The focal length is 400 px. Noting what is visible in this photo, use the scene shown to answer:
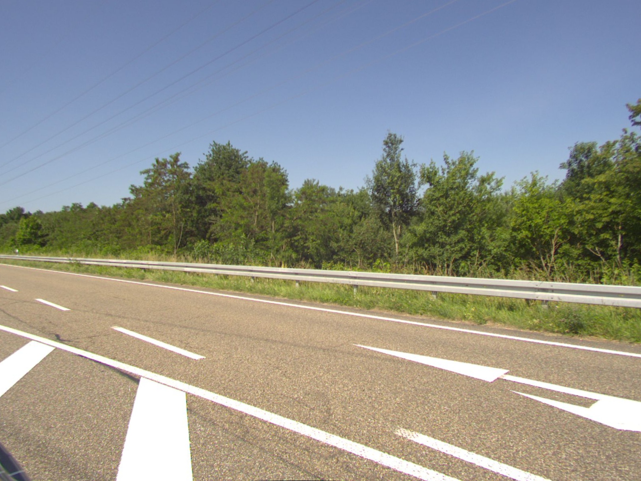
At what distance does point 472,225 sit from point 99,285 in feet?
50.5

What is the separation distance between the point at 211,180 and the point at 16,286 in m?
22.2

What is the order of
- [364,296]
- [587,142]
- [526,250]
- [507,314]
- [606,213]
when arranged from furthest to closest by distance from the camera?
[526,250] → [587,142] → [606,213] → [364,296] → [507,314]

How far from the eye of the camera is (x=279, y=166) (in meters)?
42.2

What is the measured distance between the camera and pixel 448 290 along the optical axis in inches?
313

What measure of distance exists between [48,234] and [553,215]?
6558 cm

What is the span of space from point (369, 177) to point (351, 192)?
21966 millimetres

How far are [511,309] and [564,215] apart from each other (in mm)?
10252

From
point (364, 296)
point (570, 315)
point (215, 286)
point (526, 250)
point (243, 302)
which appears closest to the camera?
point (570, 315)

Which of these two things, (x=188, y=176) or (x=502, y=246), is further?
(x=188, y=176)

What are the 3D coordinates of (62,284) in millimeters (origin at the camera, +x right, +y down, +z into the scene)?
(-10793, 1779, 16213)

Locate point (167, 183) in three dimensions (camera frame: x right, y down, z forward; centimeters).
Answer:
(-1290, -465, 3301)

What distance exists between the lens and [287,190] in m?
21.8

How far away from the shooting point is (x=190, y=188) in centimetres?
3374

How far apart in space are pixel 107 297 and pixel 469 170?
13574mm

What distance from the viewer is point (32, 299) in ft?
37.3

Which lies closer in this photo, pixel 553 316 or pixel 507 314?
pixel 553 316

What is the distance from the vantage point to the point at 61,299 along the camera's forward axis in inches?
450

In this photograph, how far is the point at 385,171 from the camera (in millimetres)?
14983

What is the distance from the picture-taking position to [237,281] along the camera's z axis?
14185mm

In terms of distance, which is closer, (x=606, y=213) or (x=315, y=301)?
(x=315, y=301)

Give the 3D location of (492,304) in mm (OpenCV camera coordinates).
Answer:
(3403, 1230, 8111)

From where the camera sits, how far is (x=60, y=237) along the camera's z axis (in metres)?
51.5
